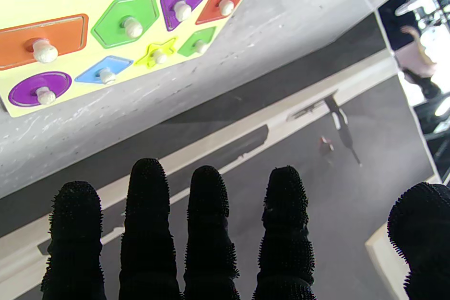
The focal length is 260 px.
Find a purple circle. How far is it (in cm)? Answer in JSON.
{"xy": [53, 79], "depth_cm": 20.6}
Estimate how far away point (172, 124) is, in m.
0.60
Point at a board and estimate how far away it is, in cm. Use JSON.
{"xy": [63, 48], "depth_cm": 17.9}
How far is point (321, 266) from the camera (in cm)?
74.6
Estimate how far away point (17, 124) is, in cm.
25.1
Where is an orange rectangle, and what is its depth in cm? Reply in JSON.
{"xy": [8, 42], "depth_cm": 14.9}
